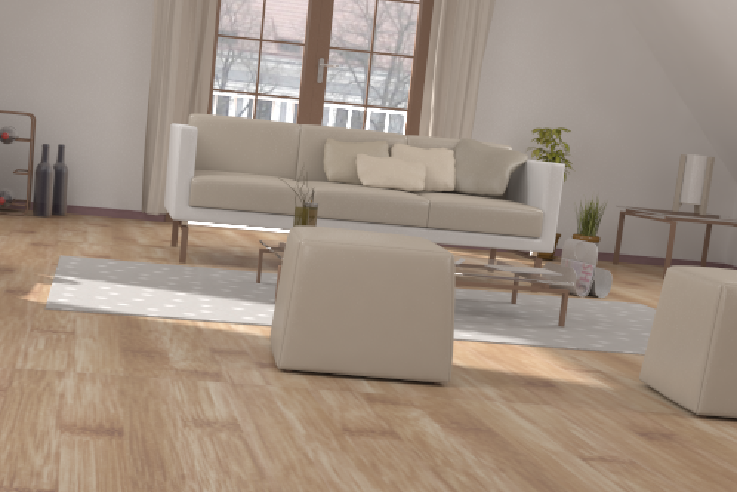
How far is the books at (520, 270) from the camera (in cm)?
549.4
